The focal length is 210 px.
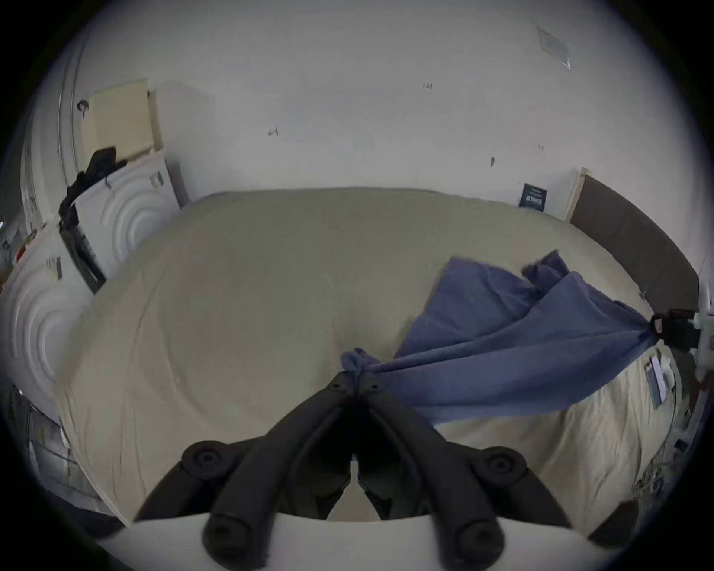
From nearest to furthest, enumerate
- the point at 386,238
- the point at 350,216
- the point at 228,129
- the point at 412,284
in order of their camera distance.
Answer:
the point at 412,284 → the point at 386,238 → the point at 350,216 → the point at 228,129

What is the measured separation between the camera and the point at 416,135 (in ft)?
2.286

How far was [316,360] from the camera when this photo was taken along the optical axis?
0.251m

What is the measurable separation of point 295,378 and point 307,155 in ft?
2.889

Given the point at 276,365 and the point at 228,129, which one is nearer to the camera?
the point at 276,365

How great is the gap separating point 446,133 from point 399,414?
97.6 centimetres

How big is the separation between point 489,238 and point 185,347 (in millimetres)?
714

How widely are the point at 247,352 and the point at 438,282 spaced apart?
0.324 m

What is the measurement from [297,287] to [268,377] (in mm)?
162

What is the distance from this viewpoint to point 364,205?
64.4 cm

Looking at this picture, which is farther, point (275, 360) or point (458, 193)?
point (458, 193)

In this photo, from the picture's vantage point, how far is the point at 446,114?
0.616 m

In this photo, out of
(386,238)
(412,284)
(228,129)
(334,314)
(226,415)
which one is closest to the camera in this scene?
(226,415)

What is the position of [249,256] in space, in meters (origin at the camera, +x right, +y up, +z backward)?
(-0.233, 0.065, -0.417)

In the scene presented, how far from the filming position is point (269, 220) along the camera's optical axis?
21.96 inches

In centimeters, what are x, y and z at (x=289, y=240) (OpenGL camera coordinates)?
(-15.6, 10.6, -46.4)

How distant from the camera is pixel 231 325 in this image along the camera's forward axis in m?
0.285

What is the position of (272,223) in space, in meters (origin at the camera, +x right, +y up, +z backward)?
(-0.234, 0.174, -0.537)

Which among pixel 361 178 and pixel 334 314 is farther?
pixel 361 178

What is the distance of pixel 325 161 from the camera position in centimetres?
79.6

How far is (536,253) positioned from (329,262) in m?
0.571

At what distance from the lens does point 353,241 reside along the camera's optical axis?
0.462 metres

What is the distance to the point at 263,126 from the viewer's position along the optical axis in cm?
68.1
